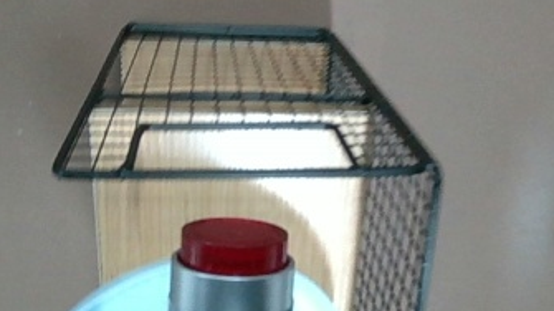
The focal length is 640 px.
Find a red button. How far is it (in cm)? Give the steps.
Position in the image: (232, 247)
Edge pixels: (182, 247), (286, 247)
Apparent size = 286 - 182 = 104 px
Real size ≈ 2.3 cm
Depth = focal length · real size / apparent size = 640 · 2.3 / 104 = 14.2 cm
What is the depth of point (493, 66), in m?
0.514
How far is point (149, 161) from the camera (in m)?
0.348
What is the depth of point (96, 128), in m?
0.329
